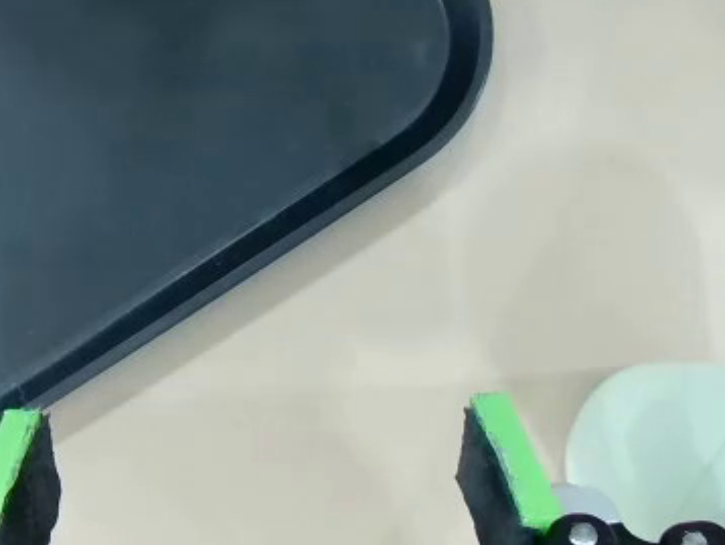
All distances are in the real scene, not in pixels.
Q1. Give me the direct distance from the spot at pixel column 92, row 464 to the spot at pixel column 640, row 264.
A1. 21.3 centimetres.

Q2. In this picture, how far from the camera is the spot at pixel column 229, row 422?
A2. 25.1 centimetres.

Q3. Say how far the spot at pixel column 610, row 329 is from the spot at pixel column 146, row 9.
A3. 20.8 centimetres.

